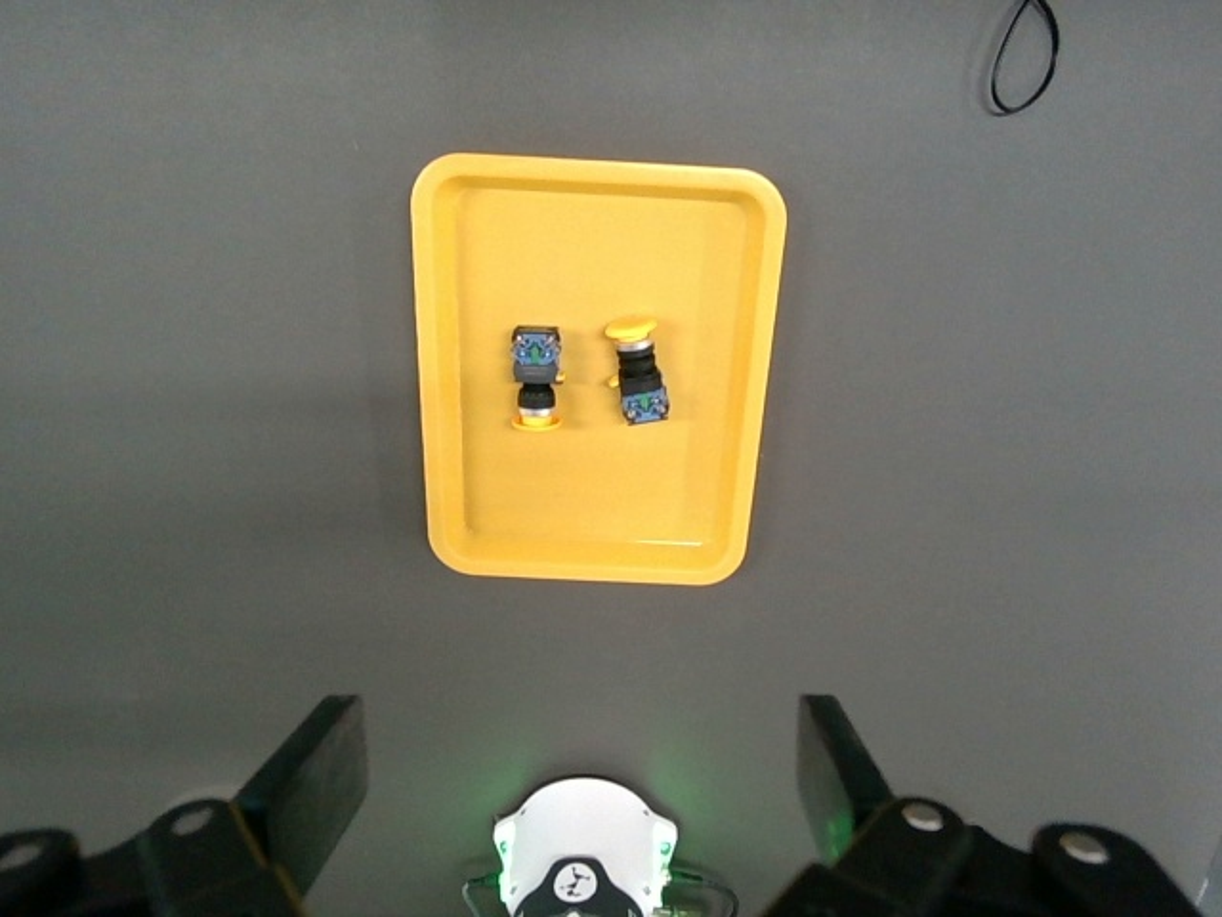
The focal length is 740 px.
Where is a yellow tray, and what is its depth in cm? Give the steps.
Location: (566, 243)
Edge pixels: (577, 578), (600, 164)
Size in pixels = √((600 - 577)² + (578 - 164)²) = 415 px
Real size ≈ 33.1 cm
Depth = focal length · real size / size in pixels = 740 · 33.1 / 415 = 59.0 cm
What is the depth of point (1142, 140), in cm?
52.3
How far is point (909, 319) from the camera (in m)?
0.574
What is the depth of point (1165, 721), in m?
0.718
